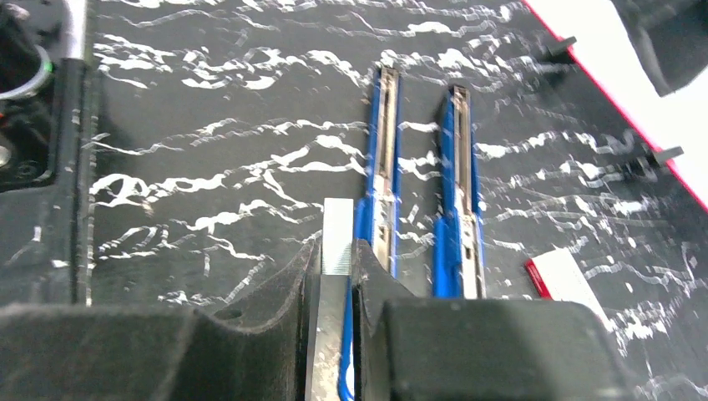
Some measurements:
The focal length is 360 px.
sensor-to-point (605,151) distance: 38.9 centimeters
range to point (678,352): 29.4 centimeters
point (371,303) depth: 8.0 centimeters
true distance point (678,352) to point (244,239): 36.1 centimeters
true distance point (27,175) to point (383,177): 25.8 centimeters
